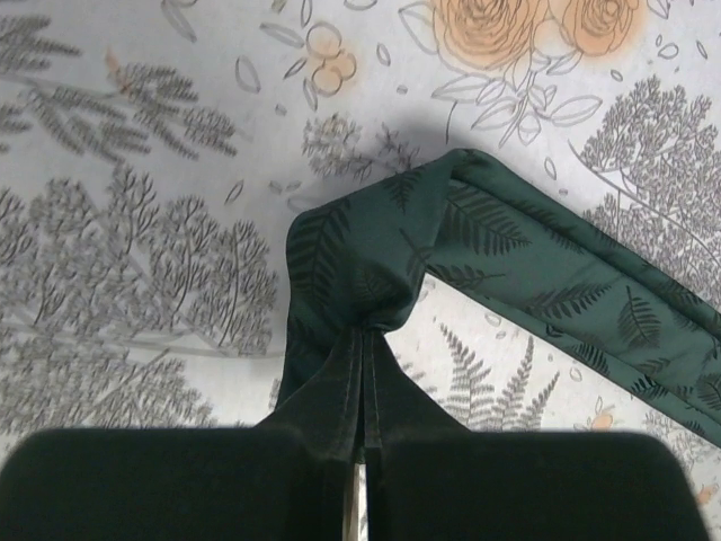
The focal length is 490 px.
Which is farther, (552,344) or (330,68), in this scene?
(552,344)

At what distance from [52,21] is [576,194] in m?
0.165

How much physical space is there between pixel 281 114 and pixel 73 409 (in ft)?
0.360

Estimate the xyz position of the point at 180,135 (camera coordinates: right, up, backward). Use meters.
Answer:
(-0.048, 0.036, -0.130)

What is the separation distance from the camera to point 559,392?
0.704 ft

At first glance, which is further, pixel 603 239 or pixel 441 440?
pixel 603 239

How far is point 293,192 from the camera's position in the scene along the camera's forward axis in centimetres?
14.4

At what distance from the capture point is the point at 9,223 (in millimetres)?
126

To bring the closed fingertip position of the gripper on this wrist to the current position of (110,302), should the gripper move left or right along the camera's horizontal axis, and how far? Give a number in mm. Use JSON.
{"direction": "left", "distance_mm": 74}

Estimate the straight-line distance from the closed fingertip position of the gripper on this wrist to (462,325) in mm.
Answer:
50

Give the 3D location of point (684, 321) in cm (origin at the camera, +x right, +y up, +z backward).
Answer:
(14.8, -2.3, -21.4)

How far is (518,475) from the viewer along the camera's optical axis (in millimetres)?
31

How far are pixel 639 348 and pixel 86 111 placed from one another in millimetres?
227

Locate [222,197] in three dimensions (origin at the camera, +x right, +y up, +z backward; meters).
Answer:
(-0.039, 0.021, -0.139)

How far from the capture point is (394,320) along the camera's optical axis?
14.5 cm

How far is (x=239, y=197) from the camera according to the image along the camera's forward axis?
14.0cm

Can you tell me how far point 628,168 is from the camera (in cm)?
17.8

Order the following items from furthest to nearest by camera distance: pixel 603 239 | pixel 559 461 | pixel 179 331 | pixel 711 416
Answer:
pixel 711 416 → pixel 603 239 → pixel 179 331 → pixel 559 461

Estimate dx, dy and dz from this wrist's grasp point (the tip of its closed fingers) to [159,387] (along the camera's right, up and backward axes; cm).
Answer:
(-6.6, -1.7, -0.6)

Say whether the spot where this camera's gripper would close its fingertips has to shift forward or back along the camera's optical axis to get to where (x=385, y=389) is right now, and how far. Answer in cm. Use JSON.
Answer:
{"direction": "back", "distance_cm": 5.4}

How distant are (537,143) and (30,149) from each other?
0.487ft

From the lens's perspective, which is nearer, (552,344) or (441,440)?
(441,440)

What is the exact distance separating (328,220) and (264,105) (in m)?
0.036

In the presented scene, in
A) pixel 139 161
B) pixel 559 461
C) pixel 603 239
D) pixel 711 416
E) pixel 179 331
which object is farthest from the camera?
pixel 711 416

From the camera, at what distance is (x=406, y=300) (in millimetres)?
143

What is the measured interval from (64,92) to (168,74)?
0.024m

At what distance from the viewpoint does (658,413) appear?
9.66 inches
